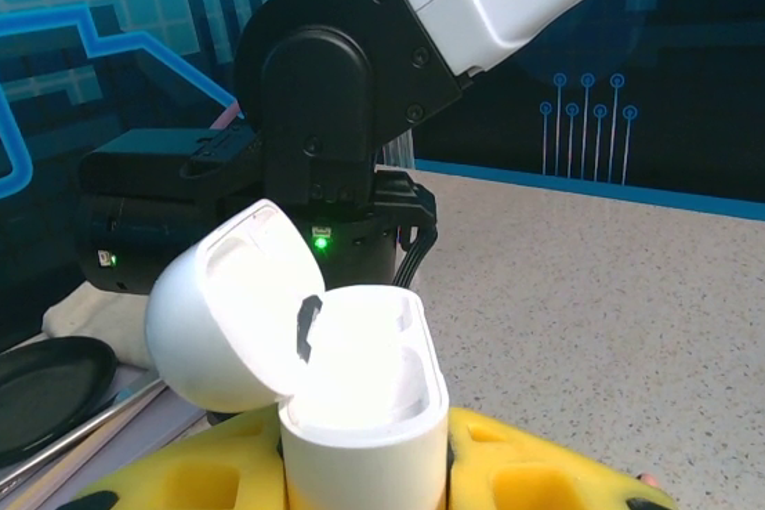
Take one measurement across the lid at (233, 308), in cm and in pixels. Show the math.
True size ≈ 2.0 cm
Edges: (192, 247), (290, 394)
Size in pixels = √((290 − 192)² + (394 − 247)²) = 177 px
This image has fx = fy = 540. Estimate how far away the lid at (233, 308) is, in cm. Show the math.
Distance = focal length × true size ÷ size in pixels = 540 × 2.0 ÷ 177 = 6.1 cm
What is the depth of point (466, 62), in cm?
16.7
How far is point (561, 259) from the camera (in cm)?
54.4
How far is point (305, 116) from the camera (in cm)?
16.3
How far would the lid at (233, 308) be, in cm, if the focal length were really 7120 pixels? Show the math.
Distance = focal length × true size ÷ size in pixels = 7120 × 2.0 ÷ 177 = 80.5 cm
